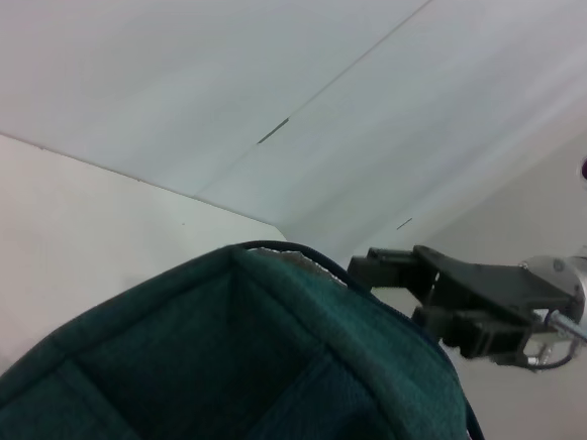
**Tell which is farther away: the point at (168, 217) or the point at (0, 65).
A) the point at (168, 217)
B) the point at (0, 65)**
A) the point at (168, 217)

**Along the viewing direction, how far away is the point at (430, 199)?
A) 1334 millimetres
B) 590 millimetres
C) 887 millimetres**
A) 1334 millimetres

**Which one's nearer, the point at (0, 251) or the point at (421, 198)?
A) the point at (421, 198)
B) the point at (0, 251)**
B) the point at (0, 251)

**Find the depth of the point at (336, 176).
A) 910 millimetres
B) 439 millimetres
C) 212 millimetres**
A) 910 millimetres

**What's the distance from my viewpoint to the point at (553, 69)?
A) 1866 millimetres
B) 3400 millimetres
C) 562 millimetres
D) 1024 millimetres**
D) 1024 millimetres

